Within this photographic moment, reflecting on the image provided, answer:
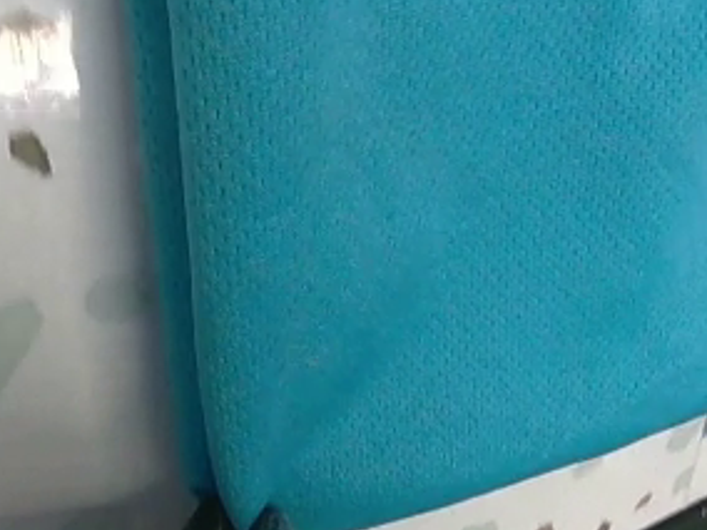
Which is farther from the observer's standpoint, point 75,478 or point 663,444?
point 663,444

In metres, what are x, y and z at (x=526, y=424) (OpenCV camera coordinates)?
(0.030, 0.028, 0.168)

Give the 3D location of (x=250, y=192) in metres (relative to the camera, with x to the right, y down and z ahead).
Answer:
(-0.013, -0.009, 0.122)

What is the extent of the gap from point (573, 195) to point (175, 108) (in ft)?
0.220

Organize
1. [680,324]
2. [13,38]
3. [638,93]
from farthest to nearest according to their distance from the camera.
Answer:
[680,324] → [638,93] → [13,38]

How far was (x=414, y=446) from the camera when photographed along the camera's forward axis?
0.509ft

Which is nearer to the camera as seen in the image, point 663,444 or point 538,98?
point 538,98

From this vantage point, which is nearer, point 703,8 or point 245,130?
point 245,130

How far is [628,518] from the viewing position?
0.223 meters

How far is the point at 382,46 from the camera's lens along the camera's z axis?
0.420 ft

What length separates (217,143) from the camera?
11.8 centimetres

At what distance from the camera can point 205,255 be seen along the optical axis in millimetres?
123

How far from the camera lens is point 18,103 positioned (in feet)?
0.355

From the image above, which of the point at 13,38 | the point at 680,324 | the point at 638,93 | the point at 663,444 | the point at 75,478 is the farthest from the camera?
the point at 663,444

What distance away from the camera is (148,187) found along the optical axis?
12.1cm

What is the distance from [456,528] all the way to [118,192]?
0.337 ft

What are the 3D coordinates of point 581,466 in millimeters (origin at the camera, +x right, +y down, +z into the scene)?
(47, 42, 203)

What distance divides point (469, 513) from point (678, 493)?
72 mm

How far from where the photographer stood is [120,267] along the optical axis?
12.3cm

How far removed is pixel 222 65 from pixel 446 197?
0.137 feet

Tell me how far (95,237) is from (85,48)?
0.023 m

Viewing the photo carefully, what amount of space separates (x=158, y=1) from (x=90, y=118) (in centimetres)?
1.5

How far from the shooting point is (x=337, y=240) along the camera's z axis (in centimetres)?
13.3
